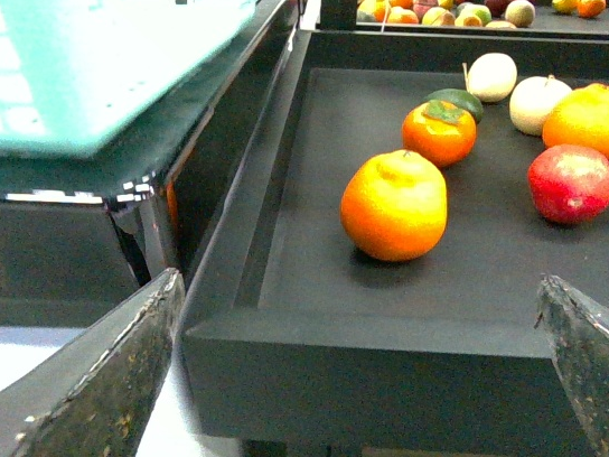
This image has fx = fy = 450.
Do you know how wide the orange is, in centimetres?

8.6

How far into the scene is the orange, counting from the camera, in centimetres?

34.6

